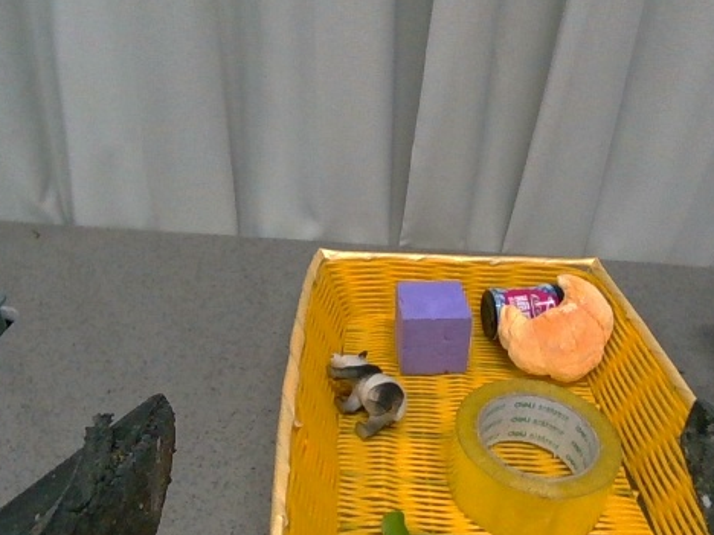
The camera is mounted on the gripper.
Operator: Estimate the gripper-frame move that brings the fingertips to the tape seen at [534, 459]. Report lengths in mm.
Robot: In the end effector's own frame, reaching the tape seen at [534, 459] takes a move of 116 mm right, 260 mm down and 259 mm forward.
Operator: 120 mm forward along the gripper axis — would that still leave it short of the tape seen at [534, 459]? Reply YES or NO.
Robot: YES
